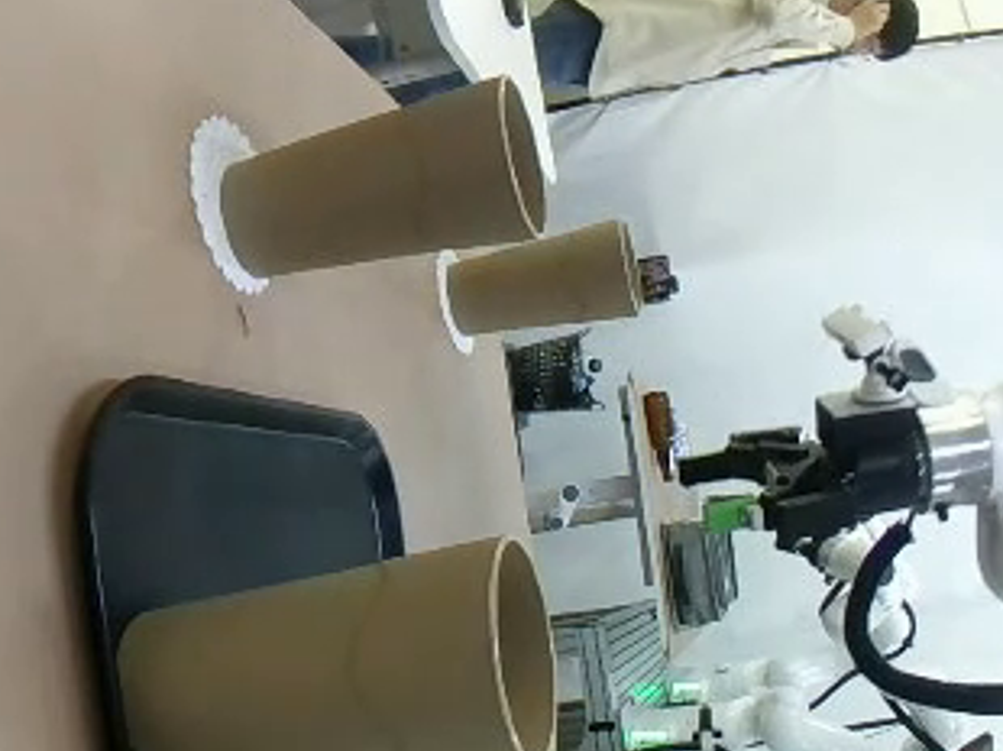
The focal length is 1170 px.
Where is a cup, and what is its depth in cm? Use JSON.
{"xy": [406, 661], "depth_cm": 38.4}
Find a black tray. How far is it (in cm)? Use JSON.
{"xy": [211, 490], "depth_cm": 53.5}
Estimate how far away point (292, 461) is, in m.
0.63
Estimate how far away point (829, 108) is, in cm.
337.6
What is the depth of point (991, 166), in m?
3.28
